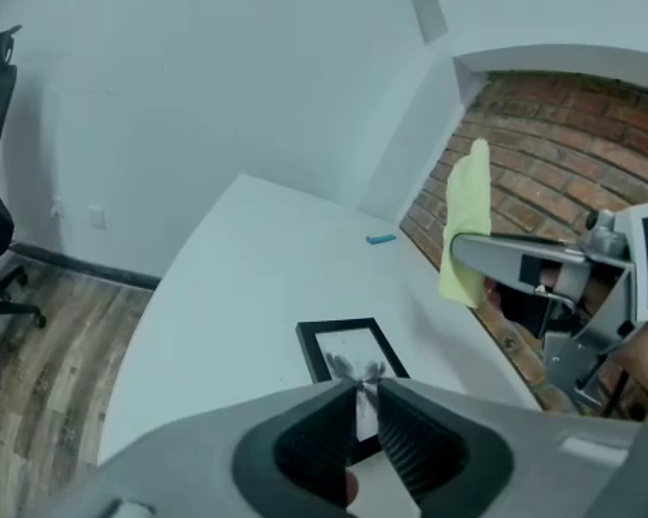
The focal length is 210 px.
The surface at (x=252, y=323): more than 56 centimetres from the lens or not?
no
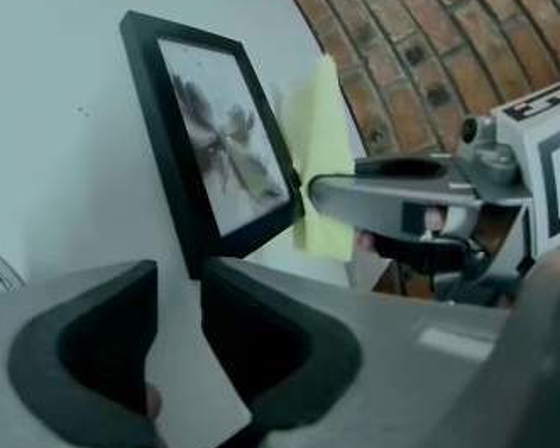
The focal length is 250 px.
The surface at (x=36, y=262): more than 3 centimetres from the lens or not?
yes
